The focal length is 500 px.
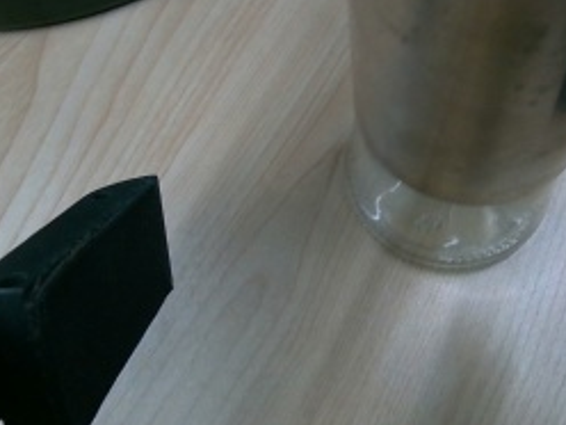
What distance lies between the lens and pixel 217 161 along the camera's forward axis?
173 millimetres

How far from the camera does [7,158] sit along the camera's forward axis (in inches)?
7.37

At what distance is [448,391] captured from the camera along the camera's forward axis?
13.6 cm

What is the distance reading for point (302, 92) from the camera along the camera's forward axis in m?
0.176

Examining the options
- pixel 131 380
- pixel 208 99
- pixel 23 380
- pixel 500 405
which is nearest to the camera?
pixel 23 380

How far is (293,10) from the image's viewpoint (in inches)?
7.46

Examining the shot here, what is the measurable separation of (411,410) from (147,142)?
0.123 meters

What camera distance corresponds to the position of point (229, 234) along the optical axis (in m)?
0.164

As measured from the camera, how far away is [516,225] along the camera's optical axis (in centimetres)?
14.4

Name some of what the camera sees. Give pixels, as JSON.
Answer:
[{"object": "glass bottle", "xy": [469, 115]}]

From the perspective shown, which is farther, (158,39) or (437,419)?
(158,39)

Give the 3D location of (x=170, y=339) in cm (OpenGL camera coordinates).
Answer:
(-3.3, -3.8, -15.5)

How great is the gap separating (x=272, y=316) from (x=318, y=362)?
0.063 ft

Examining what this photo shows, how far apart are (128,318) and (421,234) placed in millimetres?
95

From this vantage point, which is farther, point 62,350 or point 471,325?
point 471,325

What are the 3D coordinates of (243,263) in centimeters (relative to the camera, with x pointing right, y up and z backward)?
(-1.2, -1.6, -15.9)

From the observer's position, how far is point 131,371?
0.154 metres

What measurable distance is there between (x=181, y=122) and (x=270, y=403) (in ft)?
0.325
